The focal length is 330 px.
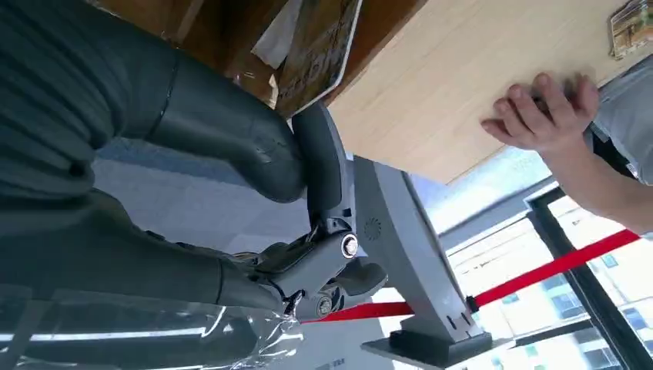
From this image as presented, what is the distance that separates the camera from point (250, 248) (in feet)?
7.885

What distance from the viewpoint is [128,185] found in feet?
4.938

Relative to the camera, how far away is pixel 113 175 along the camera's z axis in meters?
1.429

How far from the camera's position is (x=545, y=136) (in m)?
0.435

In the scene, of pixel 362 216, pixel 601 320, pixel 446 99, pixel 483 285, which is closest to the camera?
pixel 446 99

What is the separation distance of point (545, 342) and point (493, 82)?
3.501m

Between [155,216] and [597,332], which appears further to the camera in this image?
[597,332]

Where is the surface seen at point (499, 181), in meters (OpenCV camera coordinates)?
(1.389, -0.050, 2.672)

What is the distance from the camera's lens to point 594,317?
2592 millimetres

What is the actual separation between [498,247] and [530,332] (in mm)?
847

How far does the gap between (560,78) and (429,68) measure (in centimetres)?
20.6

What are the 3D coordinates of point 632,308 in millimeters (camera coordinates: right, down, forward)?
(2418, 958, 2612)

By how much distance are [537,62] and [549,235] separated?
313.1cm

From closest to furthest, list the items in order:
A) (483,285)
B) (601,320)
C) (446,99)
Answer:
(446,99) → (601,320) → (483,285)

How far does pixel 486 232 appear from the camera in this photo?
10.511ft

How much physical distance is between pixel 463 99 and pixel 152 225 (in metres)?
1.850

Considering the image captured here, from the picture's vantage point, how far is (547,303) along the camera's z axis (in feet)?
10.032

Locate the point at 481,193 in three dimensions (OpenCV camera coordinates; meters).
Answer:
(1.290, 0.045, 2.770)

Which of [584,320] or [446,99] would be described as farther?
[584,320]

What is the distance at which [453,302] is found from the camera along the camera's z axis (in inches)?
47.43

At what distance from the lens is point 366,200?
1.388m

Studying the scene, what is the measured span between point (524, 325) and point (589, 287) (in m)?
0.753

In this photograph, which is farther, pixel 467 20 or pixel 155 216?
pixel 155 216
